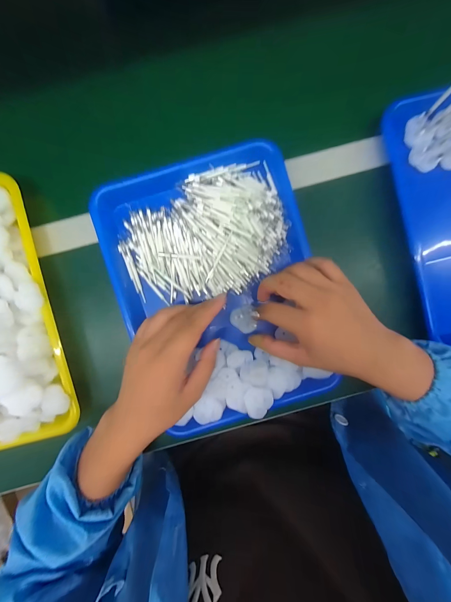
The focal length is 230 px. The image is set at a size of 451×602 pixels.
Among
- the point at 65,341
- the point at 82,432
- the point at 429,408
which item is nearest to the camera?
the point at 429,408

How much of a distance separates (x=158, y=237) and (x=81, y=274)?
127 mm

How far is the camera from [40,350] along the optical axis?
0.287m

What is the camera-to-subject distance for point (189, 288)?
30.7 centimetres

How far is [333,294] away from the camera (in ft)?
0.770

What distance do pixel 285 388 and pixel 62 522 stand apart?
263 mm

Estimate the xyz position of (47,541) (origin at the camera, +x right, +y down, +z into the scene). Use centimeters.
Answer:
(-17.0, 23.0, 21.9)

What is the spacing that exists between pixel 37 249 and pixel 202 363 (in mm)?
259

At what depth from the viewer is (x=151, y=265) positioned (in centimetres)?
29.9

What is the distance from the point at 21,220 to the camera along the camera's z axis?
0.288 m

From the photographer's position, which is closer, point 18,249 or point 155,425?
point 155,425

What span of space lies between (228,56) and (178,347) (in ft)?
2.616

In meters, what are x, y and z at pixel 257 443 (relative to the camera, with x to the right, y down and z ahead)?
(0.051, 0.226, 0.366)

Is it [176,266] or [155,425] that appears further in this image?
[176,266]

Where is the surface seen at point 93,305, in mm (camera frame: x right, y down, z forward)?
(-194, 6, 336)

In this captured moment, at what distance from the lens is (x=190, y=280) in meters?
0.306

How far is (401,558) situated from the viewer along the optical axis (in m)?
0.176

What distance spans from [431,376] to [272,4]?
84.1 cm

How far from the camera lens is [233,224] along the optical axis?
29.8 centimetres

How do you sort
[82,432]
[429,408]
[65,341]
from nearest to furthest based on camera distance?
[429,408]
[82,432]
[65,341]

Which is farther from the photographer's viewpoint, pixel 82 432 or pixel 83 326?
pixel 83 326

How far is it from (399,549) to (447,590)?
2.9cm

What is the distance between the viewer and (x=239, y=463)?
343 mm
